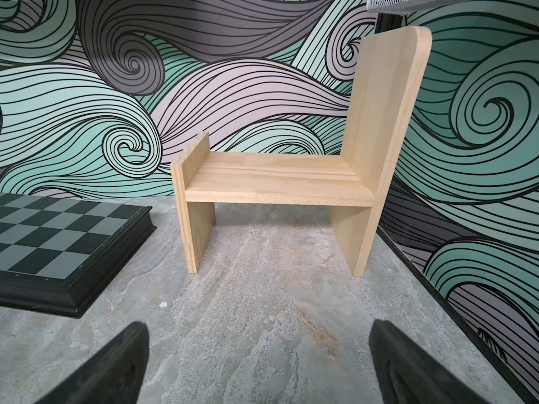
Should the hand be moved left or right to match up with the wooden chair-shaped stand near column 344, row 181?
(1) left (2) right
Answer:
2
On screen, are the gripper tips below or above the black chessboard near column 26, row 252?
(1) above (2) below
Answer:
2
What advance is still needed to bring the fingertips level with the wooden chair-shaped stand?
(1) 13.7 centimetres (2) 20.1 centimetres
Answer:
2
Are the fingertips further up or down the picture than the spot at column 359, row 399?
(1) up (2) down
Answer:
1
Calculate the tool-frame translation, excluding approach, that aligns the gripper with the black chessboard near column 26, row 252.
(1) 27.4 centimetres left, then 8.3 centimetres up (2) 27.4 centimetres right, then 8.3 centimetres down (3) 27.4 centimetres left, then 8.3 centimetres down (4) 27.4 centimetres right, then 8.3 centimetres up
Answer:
3
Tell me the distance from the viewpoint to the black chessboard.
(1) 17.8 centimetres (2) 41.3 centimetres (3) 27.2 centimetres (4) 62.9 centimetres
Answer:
3
